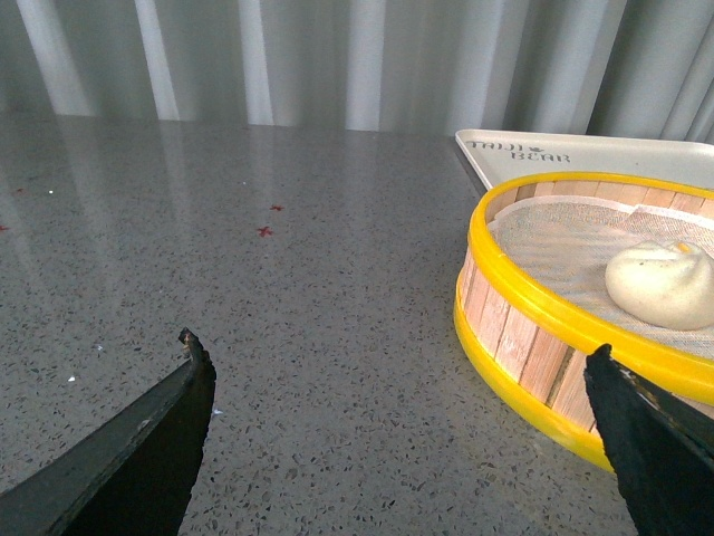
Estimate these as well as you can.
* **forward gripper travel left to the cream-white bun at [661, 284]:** 0.125 m
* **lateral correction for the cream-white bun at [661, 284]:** right
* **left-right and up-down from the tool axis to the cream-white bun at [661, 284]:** right by 0.155 m / down by 0.053 m
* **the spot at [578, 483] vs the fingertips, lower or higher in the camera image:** lower
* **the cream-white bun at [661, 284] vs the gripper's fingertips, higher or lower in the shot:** higher
